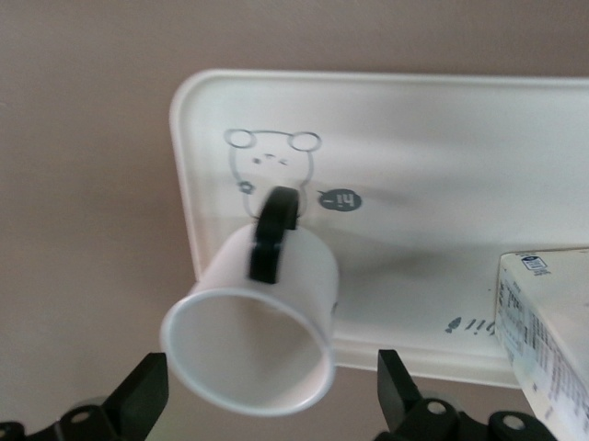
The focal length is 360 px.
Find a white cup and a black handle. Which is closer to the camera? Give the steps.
White cup: pixel (246, 342), depth ≈ 24.3 cm
Black handle: pixel (277, 220), depth ≈ 18.2 cm
Depths: 18.2 < 24.3
Closer to the camera: black handle
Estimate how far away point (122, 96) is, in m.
0.228
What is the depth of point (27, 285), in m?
0.325
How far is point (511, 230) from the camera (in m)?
0.225
